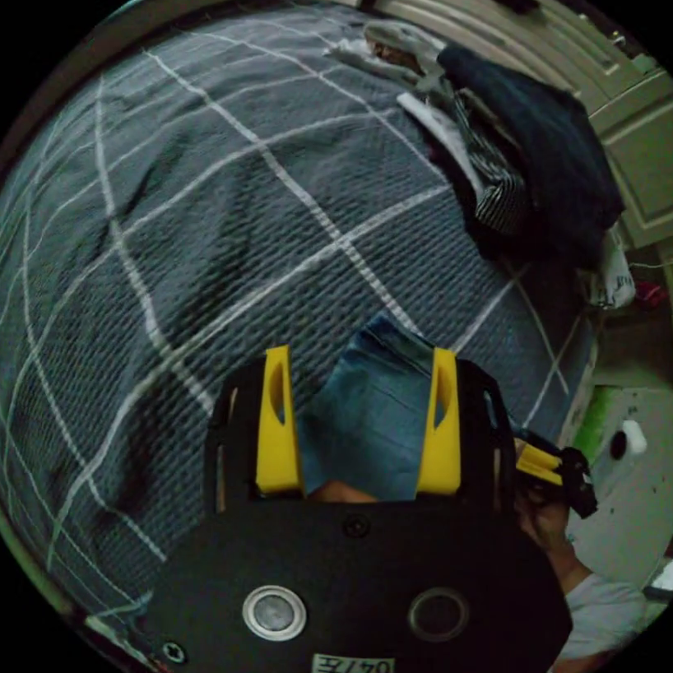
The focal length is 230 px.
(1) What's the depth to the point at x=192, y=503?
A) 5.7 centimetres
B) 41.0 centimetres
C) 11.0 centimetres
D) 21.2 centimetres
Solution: D
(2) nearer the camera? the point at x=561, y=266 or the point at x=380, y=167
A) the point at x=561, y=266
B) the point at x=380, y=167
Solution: B
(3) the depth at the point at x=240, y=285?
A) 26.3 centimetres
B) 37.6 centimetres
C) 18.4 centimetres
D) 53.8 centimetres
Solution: A
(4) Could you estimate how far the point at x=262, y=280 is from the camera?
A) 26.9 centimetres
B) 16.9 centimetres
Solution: A
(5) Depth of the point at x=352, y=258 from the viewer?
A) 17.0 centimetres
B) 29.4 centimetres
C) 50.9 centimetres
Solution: B
